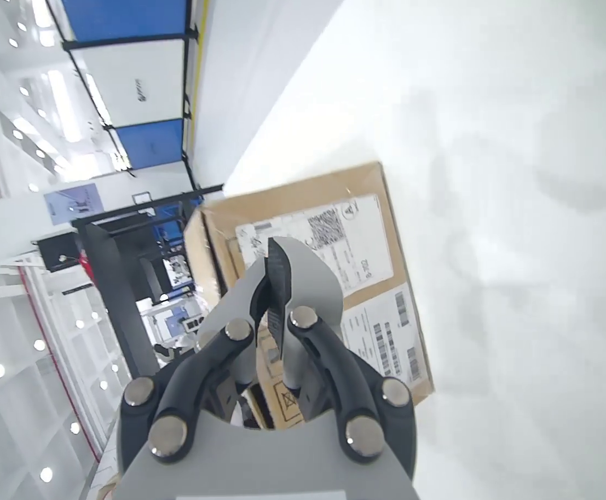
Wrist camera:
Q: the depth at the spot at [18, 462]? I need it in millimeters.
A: 2617 millimeters
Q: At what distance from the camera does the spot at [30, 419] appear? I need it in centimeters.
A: 303.3 centimeters
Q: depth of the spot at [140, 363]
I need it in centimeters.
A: 84.2 centimeters
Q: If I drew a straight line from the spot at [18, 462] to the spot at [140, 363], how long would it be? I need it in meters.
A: 3.984 meters
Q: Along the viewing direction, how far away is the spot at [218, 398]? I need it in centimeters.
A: 7.4 centimeters
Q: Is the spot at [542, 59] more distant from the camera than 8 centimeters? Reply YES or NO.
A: YES
